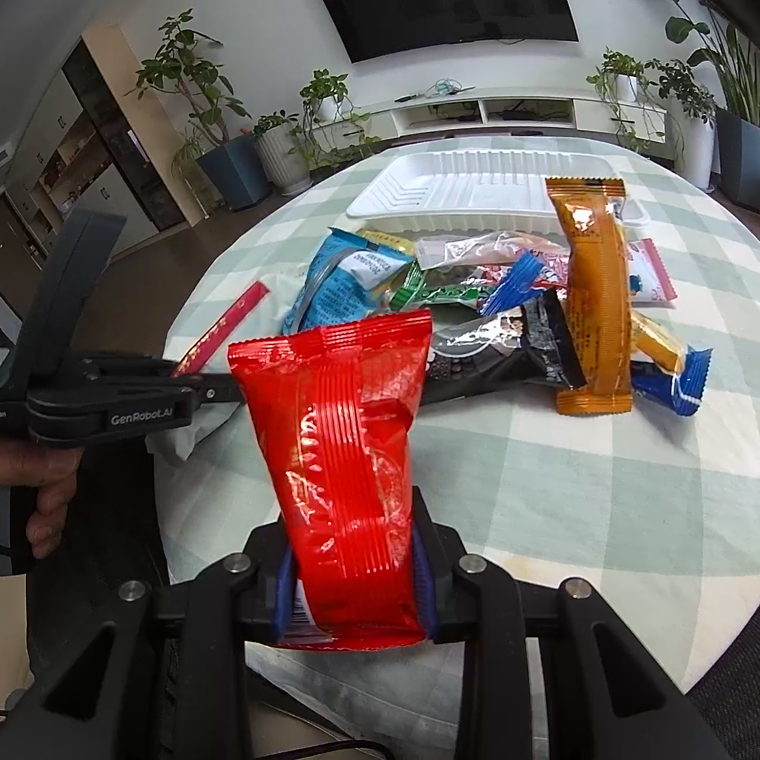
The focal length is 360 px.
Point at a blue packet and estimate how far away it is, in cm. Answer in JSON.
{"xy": [349, 273], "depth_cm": 19.0}
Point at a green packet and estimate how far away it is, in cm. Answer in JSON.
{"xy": [466, 286], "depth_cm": 19.0}
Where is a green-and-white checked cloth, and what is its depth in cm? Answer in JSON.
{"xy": [648, 473], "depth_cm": 11.3}
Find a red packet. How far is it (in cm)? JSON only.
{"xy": [333, 397], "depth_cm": 9.0}
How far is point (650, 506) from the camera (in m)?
0.105
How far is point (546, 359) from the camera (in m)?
0.135
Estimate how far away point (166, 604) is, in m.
0.063
